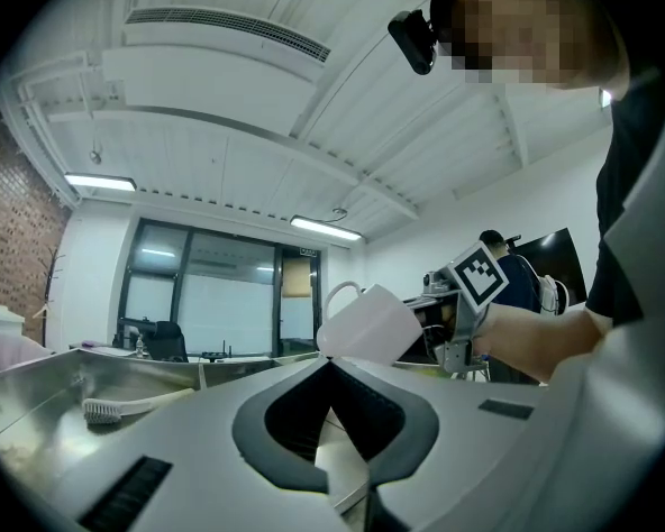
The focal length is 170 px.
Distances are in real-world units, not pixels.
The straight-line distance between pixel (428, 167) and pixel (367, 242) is 208 centimeters.
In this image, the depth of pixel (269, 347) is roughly 266 centimeters.
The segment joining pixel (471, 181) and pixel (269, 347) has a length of 423 centimeters.
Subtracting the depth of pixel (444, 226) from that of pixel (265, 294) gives 50 centimeters.
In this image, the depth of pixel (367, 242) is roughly 376 centimeters.
